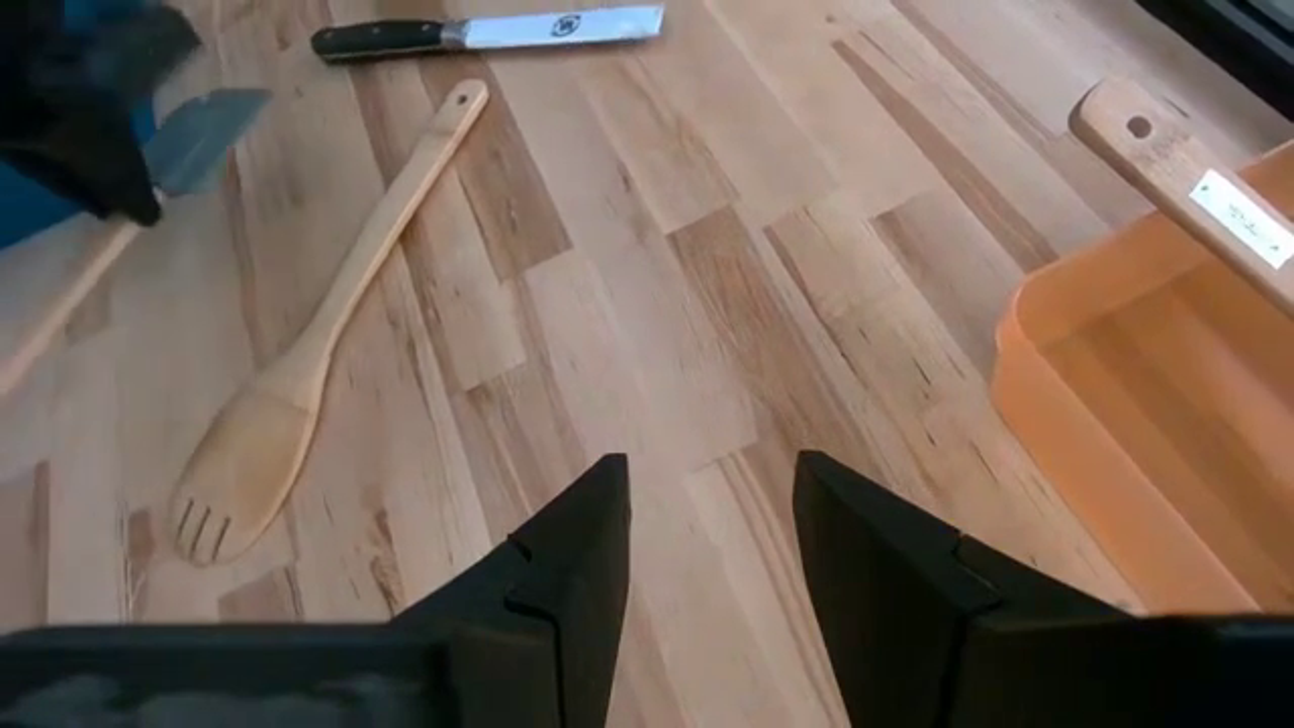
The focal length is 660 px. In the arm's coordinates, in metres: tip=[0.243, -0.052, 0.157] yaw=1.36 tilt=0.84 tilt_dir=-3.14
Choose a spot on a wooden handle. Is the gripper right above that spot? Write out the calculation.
Wooden handle: pixel (1125, 122)
Where the gripper would land: (787, 591)
Offset right in the image ≈ 0.127 m
Offset up in the image ≈ 0.134 m
Image right, in the arm's axes = (cos(yaw), sin(yaw)) = (cos(1.36), sin(1.36)) = (0.209, 0.978)
Image up, in the arm's axes = (-sin(yaw), cos(yaw)) = (-0.978, 0.209)
Move = offset right · image right + offset up · image up = 0.127 · (0.209, 0.978) + 0.134 · (-0.978, 0.209) = (-0.105, 0.152) m
Goal = tip + move = (0.243, -0.052) + (-0.105, 0.152) = (0.138, 0.100) m
Distance to move = √((-0.105)² + 0.152²) = 0.185 m
Lined up (within 0.02 m)? 0.185 ≥ 0.02, so no
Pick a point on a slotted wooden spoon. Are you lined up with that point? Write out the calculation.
Slotted wooden spoon: pixel (249, 456)
Where the gripper would land: (787, 591)
Offset right in the image ≈ -0.257 m
Offset up in the image ≈ 0.068 m
Image right, in the arm's axes = (cos(yaw), sin(yaw)) = (cos(1.36), sin(1.36)) = (0.209, 0.978)
Image up, in the arm's axes = (-sin(yaw), cos(yaw)) = (-0.978, 0.209)
Move = offset right · image right + offset up · image up = -0.257 · (0.209, 0.978) + 0.068 · (-0.978, 0.209) = (-0.120, -0.237) m
Goal = tip + move = (0.243, -0.052) + (-0.120, -0.237) = (0.123, -0.289) m
Distance to move = √((-0.120)² + (-0.237)²) = 0.266 m
Lined up (within 0.02 m)? 0.266 ≥ 0.02, so no
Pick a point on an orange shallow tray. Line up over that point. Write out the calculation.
Orange shallow tray: pixel (1143, 377)
Where the gripper would land: (787, 591)
Offset right in the image ≈ 0.149 m
Offset up in the image ≈ 0.078 m
Image right, in the arm's axes = (cos(yaw), sin(yaw)) = (cos(1.36), sin(1.36)) = (0.209, 0.978)
Image up, in the arm's axes = (-sin(yaw), cos(yaw)) = (-0.978, 0.209)
Move = offset right · image right + offset up · image up = 0.149 · (0.209, 0.978) + 0.078 · (-0.978, 0.209) = (-0.045, 0.162) m
Goal = tip + move = (0.243, -0.052) + (-0.045, 0.162) = (0.198, 0.110) m
Distance to move = √((-0.045)² + 0.162²) = 0.168 m
Lined up before moving (within 0.02 m)? 0.168 ≥ 0.02, so no
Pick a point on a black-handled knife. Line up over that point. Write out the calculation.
Black-handled knife: pixel (385, 39)
Where the gripper would land: (787, 591)
Offset right in the image ≈ -0.229 m
Offset up in the image ≈ 0.345 m
Image right, in the arm's axes = (cos(yaw), sin(yaw)) = (cos(1.36), sin(1.36)) = (0.209, 0.978)
Image up, in the arm's axes = (-sin(yaw), cos(yaw)) = (-0.978, 0.209)
Move = offset right · image right + offset up · image up = -0.229 · (0.209, 0.978) + 0.345 · (-0.978, 0.209) = (-0.385, -0.152) m
Goal = tip + move = (0.243, -0.052) + (-0.385, -0.152) = (-0.142, -0.204) m
Distance to move = √((-0.385)² + (-0.152)²) = 0.414 m
Lined up before moving (within 0.02 m)? 0.414 ≥ 0.02, so no
